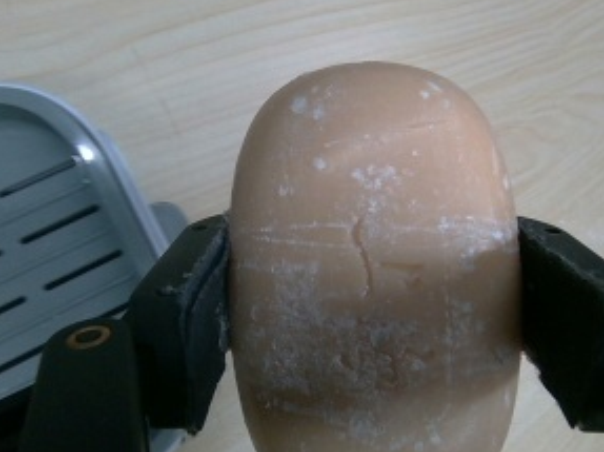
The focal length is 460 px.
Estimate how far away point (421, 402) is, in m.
0.079
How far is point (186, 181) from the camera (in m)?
0.199
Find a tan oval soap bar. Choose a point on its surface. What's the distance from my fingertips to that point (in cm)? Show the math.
Where the fingertips would meet: at (371, 244), depth ≈ 11.2 cm
Tan oval soap bar: at (375, 253), depth ≈ 7.8 cm
Ahead = object depth - fingertip depth = 7.8 - 11.2 = -3.4 cm
Right of the fingertips ≈ -0.3 cm
Down from the fingertips ≈ -0.1 cm
Distance = sqrt(ahead^2 + right^2 + down^2) = sqrt((-3.4)^2 + (-0.3)^2 + (-0.1)^2) = 3.4 cm
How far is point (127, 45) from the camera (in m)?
0.200
